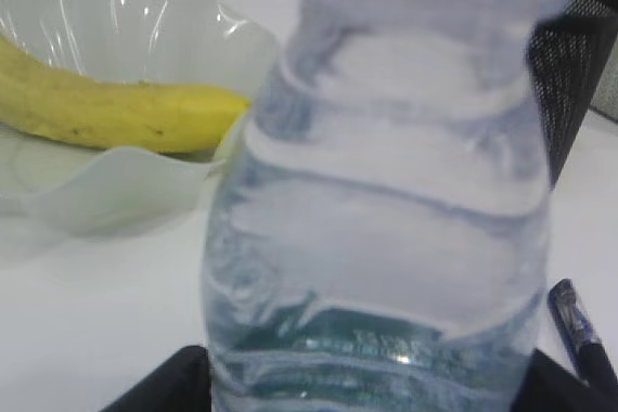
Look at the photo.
fingers to the banana at <47, 102> how far
(A) 26.0 cm
(B) 40.5 cm
A
